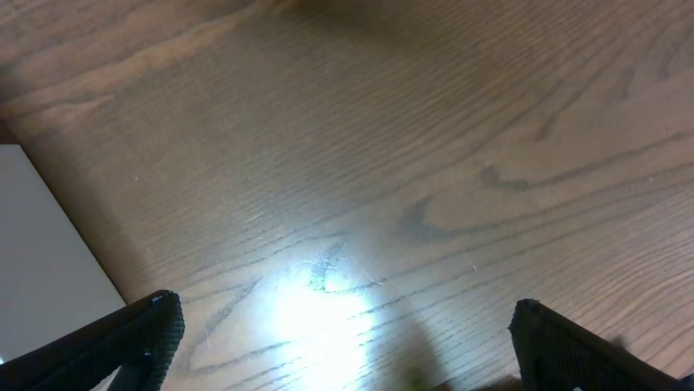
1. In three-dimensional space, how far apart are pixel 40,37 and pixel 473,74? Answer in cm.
33 cm
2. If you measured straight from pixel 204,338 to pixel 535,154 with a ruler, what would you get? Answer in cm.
32 cm
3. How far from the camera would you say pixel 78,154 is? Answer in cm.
27 cm
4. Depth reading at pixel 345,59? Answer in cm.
27 cm
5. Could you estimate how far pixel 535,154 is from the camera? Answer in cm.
29 cm
